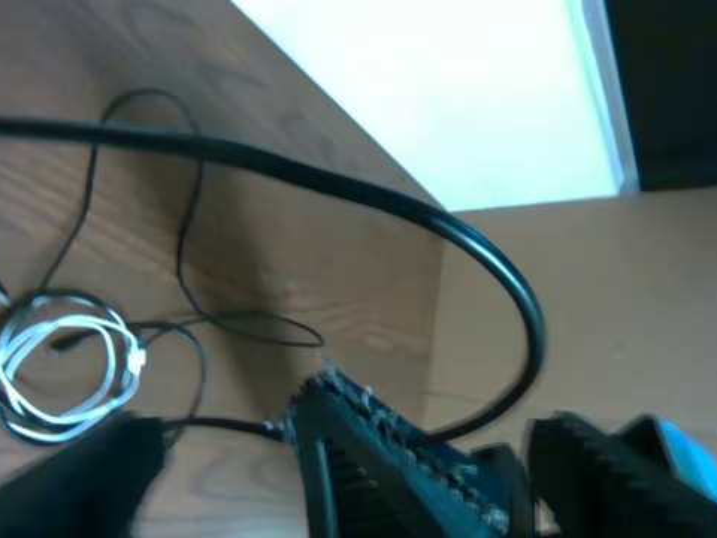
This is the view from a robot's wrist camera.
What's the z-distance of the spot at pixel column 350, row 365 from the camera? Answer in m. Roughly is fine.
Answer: 0.79 metres
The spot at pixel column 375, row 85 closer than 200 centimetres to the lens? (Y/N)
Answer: Y
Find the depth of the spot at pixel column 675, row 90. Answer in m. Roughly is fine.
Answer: 0.70 metres
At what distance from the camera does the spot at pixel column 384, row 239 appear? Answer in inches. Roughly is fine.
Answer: 35 inches
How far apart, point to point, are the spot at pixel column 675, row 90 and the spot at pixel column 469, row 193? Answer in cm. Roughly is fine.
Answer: 41 centimetres
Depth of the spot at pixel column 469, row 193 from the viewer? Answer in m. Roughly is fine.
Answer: 1.02 metres
